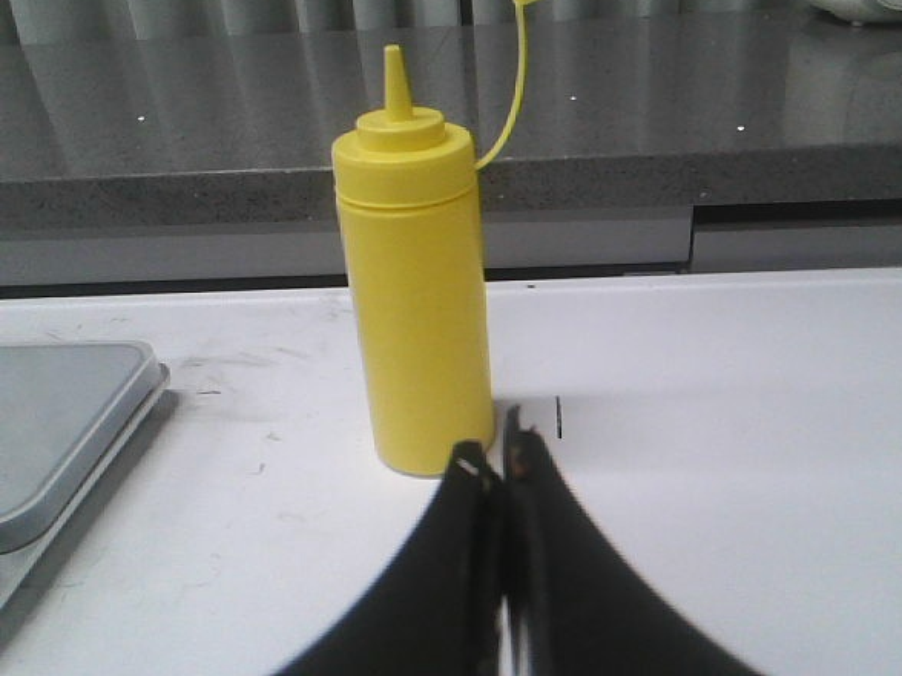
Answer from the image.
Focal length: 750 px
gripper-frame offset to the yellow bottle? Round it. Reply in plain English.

0.04m left, 0.01m up and 0.20m forward from the fingertips.

